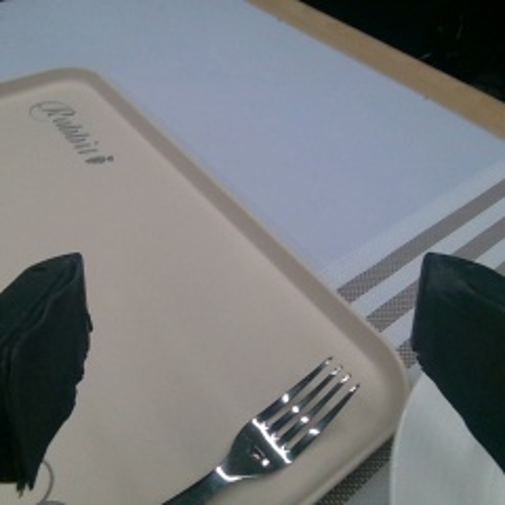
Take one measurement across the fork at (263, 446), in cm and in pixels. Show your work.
Actual size: about 2.3 cm
Opposite edges: (244, 425), (281, 465)
Apparent size = sqrt((281 - 244)^2 + (465 - 425)^2) = 54 px
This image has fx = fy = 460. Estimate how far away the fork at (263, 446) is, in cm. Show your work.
Depth = focal length * actual size / apparent size = 460 * 2.3 / 54 = 19.6 cm
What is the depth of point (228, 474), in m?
0.193
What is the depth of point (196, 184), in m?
0.311
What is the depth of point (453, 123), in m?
0.390
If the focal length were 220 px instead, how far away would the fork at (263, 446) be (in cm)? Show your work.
Depth = focal length * actual size / apparent size = 220 * 2.3 / 54 = 9.4 cm
